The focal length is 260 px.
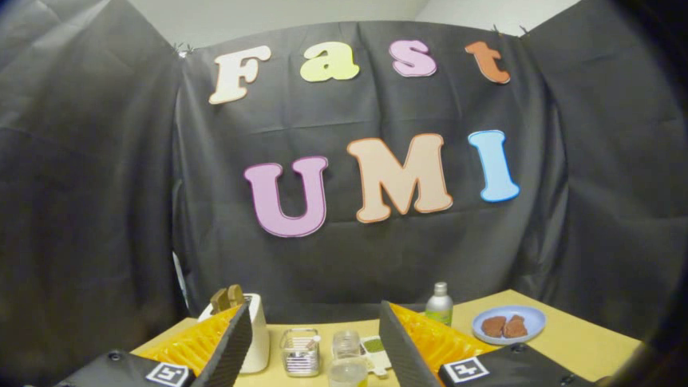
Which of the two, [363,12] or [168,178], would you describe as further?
[363,12]

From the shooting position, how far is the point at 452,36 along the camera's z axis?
981 mm

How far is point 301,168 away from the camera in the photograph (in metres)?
0.880

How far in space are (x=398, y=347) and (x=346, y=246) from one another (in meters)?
0.751

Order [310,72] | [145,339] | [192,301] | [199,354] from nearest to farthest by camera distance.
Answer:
[199,354], [145,339], [192,301], [310,72]

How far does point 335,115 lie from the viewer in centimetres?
90.9

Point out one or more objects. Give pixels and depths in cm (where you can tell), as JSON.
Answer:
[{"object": "blue plate", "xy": [509, 323], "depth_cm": 46.2}, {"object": "clear plastic bottle", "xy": [349, 384]}, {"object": "ribbed glass cup", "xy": [301, 351]}]

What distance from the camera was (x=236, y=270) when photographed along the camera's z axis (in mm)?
843

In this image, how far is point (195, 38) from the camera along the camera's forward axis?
115.8 cm

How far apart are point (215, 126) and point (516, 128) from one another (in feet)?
4.057

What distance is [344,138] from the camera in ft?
2.931

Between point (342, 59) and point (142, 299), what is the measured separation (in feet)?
4.022

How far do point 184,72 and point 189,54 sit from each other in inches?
6.23

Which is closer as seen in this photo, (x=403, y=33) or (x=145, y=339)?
(x=145, y=339)

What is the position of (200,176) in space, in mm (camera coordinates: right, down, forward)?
(-533, -78, 874)

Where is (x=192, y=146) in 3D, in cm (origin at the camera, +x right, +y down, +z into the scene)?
(-58.3, -21.9, 88.3)

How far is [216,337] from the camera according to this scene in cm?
9.2

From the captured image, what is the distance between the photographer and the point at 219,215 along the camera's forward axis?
2.846ft
